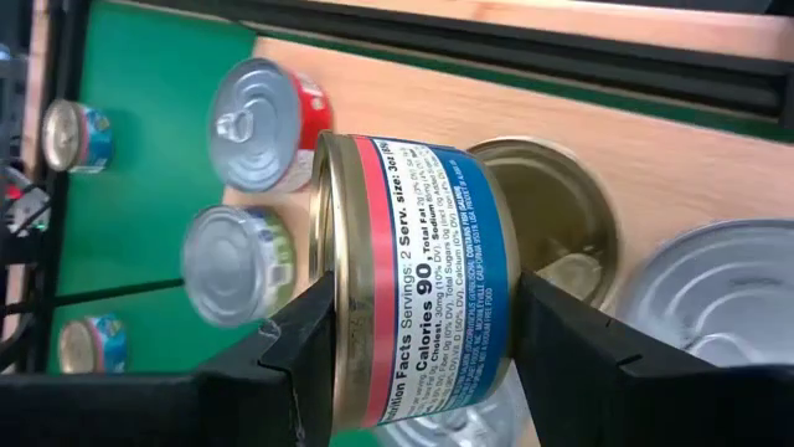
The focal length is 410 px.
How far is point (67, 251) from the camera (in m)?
0.583
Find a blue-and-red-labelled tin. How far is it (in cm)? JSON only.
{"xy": [412, 237], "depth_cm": 9.2}
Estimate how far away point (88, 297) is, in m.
0.551
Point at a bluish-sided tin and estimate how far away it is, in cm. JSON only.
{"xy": [92, 342], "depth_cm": 46.8}
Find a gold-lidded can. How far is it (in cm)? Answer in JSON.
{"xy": [558, 203], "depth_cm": 16.8}
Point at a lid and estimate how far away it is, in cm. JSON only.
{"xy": [254, 116], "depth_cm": 25.7}
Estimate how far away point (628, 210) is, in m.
0.176
